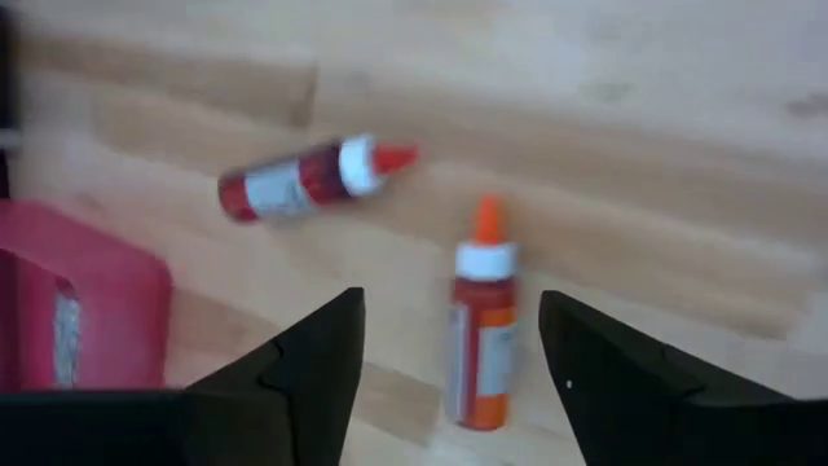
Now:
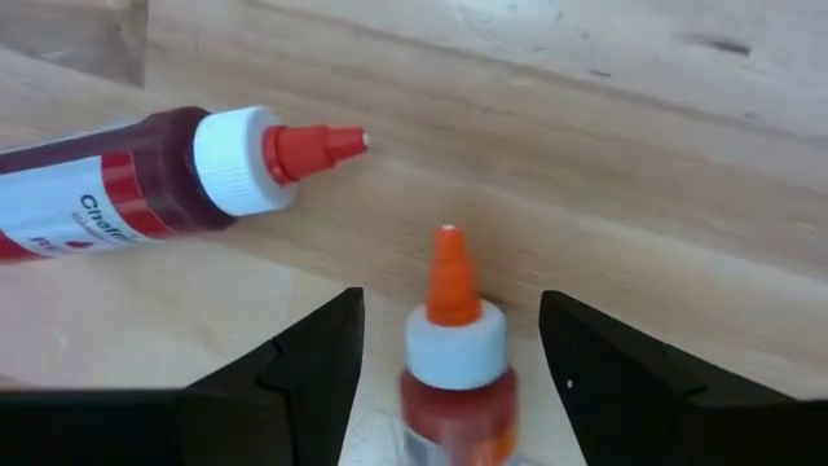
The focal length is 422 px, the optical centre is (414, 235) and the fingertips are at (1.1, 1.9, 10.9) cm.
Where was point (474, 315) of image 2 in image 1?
[501, 241]
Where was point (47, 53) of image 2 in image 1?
[262, 119]
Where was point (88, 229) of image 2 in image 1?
[287, 201]
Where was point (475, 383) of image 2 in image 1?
[489, 274]
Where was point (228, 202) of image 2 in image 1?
[352, 188]
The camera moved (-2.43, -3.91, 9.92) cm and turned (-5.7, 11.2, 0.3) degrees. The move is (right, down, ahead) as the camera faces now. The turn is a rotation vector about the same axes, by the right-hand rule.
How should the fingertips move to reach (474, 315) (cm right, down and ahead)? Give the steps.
Match in image 1: (501, 241)
Lens distortion: small
Corrected for the turn = (501, 241) rotated by (5.7, -11.2, -0.3) degrees = (417, 199)
Parallax in y = 199 - 315 = -116 px
Pixels from centre = 199 - 235 = -36 px
Depth = (focal length × move down - pixels from centre × move ahead) / parallax = (422 × (-3.91) - (-36) × 9.92) / (-116) = (-1650.02 - (-357.12)) / (-116) = -1292.9 / (-116) = 11.1 cm
Right of the camera = (x - centre x) × depth / focal length = (474 - 414) × 11.1 / 422 = 1.6 cm
Down from the camera = (y - centre y) × depth / focal length = (315 - 235) × 11.1 / 422 = 2.1 cm
From the fingertips = (right, down, depth) - fingertips = (1.6, 2.1, 11.1) - (1.1, 1.9, 10.9) = (0.5, 0.2, 0.2) cm
Would the fingertips close on that exact spot? yes
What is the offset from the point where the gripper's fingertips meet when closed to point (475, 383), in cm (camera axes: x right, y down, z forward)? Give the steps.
Match in image 1: (489, 274)
Lens distortion: small
Corrected for the turn = (489, 274) rotated by (5.7, -11.2, -0.3) degrees = (406, 231)
Parallax in y = 231 - 383 = -152 px
Pixels from centre = 231 - 235 = -4 px
Depth = (focal length × move down - pixels from centre × move ahead) / parallax = (422 × (-3.91) - (-4) × 9.92) / (-152) = (-1650.02 - (-39.68)) / (-152) = -1610.34 / (-152) = 10.6 cm
Right of the camera = (x - centre x) × depth / focal length = (475 - 414) × 10.6 / 422 = 1.5 cm
Down from the camera = (y - centre y) × depth / focal length = (383 - 235) × 10.6 / 422 = 3.7 cm
From the fingertips = (right, down, depth) - fingertips = (1.5, 3.7, 10.6) - (1.1, 1.9, 10.9) = (0.4, 1.8, -0.3) cm
Would the fingertips close on that exact spot? maybe
